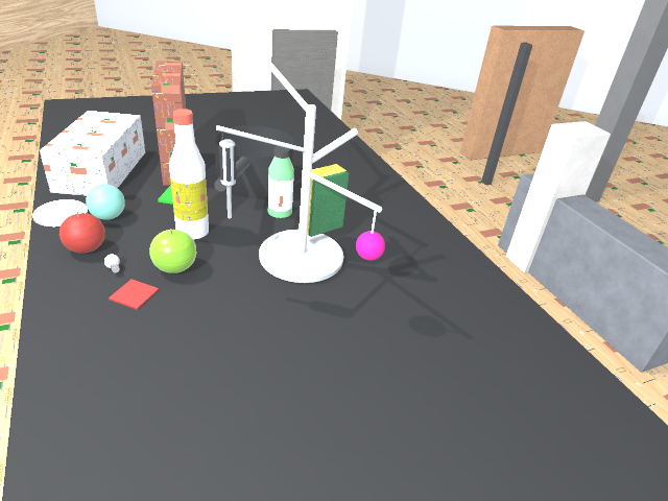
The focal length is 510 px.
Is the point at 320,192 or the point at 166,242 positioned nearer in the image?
the point at 166,242

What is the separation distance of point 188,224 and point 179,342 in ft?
0.872

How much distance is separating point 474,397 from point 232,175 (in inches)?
17.86

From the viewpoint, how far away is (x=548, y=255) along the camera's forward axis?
74.69 inches

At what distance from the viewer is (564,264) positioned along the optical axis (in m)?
1.835

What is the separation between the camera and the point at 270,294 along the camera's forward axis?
828mm

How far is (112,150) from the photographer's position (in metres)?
1.019

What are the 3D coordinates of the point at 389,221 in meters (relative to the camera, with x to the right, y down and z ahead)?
(0.116, -0.060, 1.051)

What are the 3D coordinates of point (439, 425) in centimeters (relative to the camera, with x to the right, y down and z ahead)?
(13.6, 22.4, 64.9)

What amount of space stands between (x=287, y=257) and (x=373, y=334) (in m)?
0.219

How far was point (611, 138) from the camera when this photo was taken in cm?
233.6

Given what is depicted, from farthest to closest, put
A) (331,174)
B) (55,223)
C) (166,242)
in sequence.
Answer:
(55,223) → (331,174) → (166,242)

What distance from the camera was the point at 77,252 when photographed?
0.854 metres

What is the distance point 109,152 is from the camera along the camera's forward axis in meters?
1.005

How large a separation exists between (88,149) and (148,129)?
35.0cm

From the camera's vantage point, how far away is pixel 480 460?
0.613 meters

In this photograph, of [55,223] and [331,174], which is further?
[55,223]
